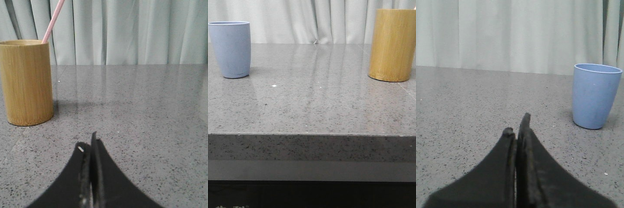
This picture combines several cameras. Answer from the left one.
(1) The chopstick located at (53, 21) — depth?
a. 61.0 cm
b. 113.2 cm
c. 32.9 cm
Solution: c. 32.9 cm
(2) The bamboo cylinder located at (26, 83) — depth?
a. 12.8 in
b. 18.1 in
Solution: a. 12.8 in
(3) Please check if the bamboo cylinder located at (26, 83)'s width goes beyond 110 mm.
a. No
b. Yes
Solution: a. No
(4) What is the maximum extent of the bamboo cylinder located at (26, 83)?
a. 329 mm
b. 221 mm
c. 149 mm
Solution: c. 149 mm
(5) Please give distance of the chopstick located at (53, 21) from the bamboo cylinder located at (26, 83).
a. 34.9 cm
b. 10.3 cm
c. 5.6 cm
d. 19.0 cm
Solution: b. 10.3 cm
